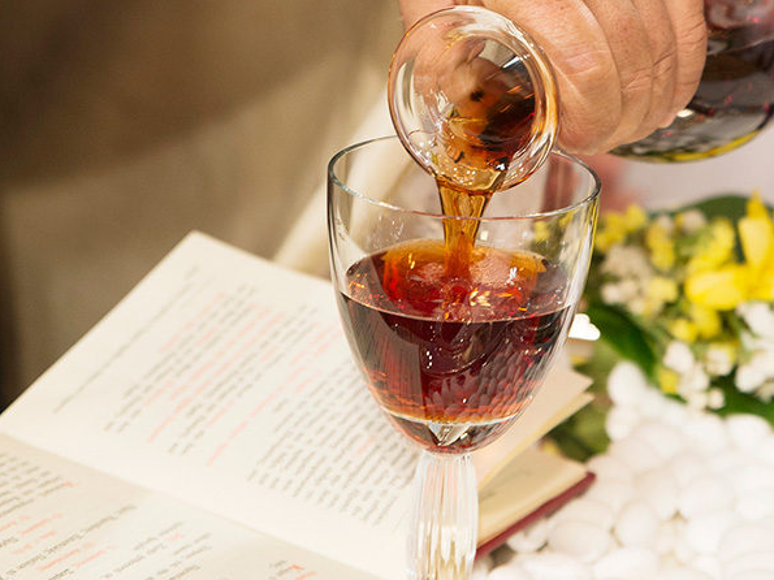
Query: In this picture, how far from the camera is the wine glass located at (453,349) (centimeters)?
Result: About 63.6 cm
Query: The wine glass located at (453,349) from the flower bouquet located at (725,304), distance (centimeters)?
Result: About 24.4 cm
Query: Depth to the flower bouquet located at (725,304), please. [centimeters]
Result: About 86.2 cm
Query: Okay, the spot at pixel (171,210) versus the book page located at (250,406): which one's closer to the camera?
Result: The book page located at (250,406)
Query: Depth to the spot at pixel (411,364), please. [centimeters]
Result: About 64.4 cm
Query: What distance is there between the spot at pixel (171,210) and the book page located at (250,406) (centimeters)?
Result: About 30.6 cm
